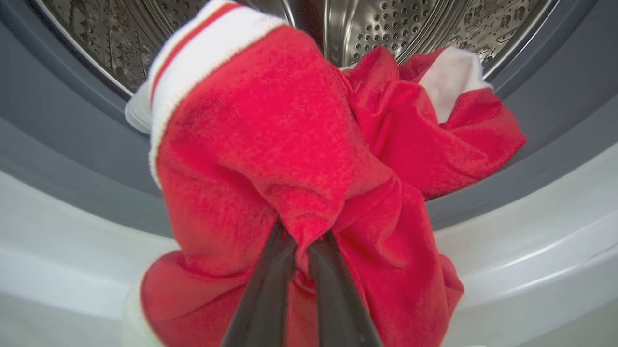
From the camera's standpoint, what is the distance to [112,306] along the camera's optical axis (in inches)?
5.91

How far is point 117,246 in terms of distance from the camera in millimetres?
132

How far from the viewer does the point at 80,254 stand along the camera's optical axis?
5.23 inches

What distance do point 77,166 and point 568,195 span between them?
25.0cm

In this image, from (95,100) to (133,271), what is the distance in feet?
0.357

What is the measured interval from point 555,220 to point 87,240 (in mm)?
268

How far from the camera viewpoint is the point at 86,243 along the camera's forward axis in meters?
0.128

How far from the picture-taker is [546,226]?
0.129 m

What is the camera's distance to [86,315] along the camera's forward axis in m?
0.142

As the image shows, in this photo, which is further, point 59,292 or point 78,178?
point 59,292

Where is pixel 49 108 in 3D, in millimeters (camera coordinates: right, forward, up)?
(-126, 106, 38)

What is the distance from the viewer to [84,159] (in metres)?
0.106

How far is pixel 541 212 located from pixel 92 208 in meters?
0.238

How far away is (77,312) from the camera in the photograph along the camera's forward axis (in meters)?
0.140

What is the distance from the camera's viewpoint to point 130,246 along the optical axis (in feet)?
0.441

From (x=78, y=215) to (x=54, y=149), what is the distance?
0.038 m

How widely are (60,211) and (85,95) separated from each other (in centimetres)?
6.9

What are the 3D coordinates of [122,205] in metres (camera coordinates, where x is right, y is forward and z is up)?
(-0.095, 0.116, -0.010)

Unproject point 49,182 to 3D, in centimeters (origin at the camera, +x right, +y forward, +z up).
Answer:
(-11.9, 10.1, 0.2)
